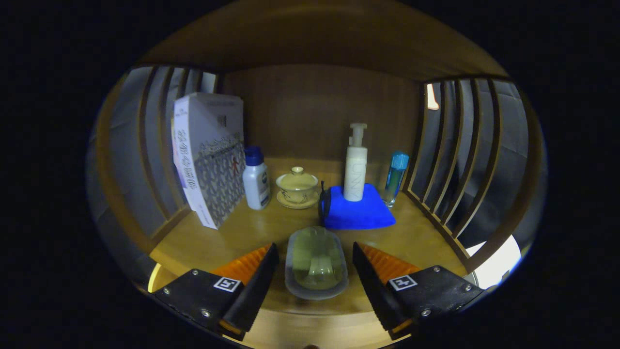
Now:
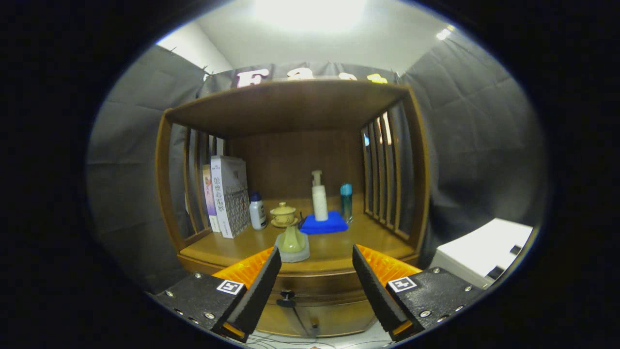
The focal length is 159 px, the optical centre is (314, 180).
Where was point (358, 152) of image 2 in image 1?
[415, 105]
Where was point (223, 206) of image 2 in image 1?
[194, 180]
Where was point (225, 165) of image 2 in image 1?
[200, 108]
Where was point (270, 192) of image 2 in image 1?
[281, 145]
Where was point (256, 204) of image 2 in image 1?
[255, 171]
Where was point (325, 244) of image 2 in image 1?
hidden
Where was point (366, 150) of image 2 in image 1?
[427, 109]
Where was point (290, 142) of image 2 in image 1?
[318, 76]
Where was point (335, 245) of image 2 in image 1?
hidden
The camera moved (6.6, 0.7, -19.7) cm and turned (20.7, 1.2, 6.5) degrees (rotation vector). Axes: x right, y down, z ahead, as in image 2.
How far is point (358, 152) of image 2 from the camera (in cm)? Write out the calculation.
Match in image 1: (415, 105)
Lens distortion: too large to triangulate
Estimated depth: about 57.0 cm
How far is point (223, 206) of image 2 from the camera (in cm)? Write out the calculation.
Match in image 1: (194, 180)
Lens distortion: too large to triangulate
Estimated depth: about 36.1 cm
